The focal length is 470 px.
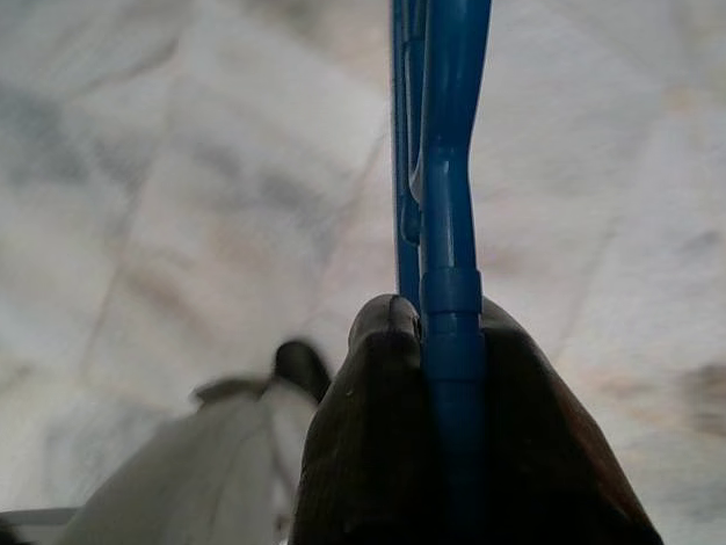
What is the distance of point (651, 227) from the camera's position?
60.9 centimetres

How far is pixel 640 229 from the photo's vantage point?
60.9cm

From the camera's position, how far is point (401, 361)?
0.068 m

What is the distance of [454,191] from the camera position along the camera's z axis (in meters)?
0.071

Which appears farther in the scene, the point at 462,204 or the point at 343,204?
the point at 343,204

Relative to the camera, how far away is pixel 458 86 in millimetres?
68

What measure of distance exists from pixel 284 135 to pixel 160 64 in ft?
0.660

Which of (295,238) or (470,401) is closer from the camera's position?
(470,401)

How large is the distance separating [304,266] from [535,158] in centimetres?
33.3

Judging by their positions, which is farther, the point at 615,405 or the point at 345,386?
the point at 615,405

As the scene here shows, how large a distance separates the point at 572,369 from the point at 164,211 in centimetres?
58.4

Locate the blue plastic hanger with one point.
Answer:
[440,226]

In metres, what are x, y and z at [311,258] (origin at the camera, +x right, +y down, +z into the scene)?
(-0.067, -0.019, 0.611)

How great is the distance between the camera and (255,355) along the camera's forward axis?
0.616 metres

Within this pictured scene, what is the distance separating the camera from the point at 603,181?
23.92 inches

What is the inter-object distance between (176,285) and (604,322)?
22.48 inches

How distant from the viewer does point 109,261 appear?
2.071 feet

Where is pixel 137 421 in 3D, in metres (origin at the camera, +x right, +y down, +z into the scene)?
(-0.305, 0.201, 0.629)
